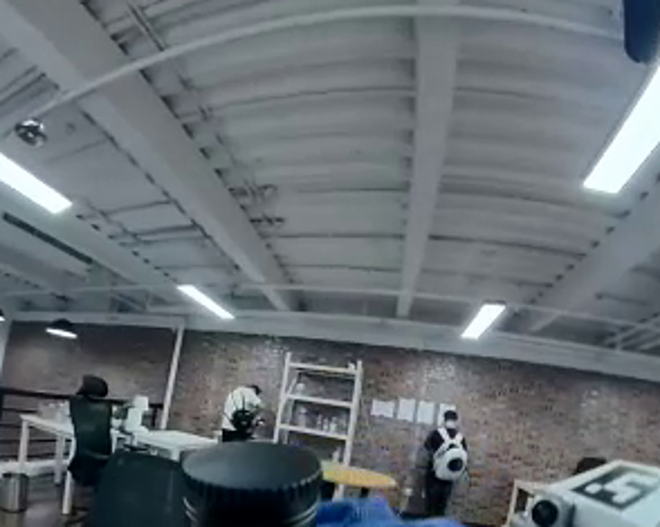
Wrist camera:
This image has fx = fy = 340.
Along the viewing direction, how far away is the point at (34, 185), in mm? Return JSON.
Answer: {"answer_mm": 1688}
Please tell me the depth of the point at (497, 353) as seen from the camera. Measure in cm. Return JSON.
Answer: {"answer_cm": 471.9}
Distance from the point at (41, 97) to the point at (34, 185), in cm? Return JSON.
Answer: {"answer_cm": 61.8}
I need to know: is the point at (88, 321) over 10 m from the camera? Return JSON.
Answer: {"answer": false}
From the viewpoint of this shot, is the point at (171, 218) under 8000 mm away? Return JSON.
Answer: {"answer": true}
